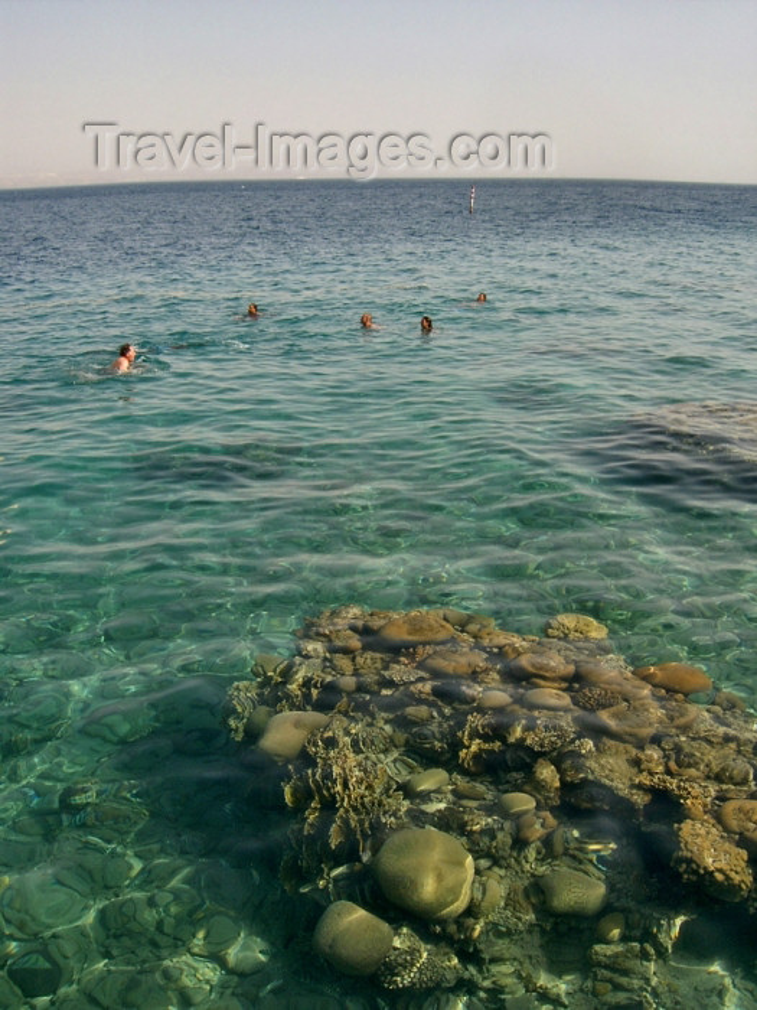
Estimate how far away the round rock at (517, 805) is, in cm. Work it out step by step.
Opposite edges: (499, 803), (536, 803)
Physical size ≈ 31.8 cm
Size in pixels = 536 - 499 = 37 px
Focal length ≈ 750 px
Distance from the camera = focal length × physical size / size in pixels = 750 × 31.8 / 37 = 644.6 cm
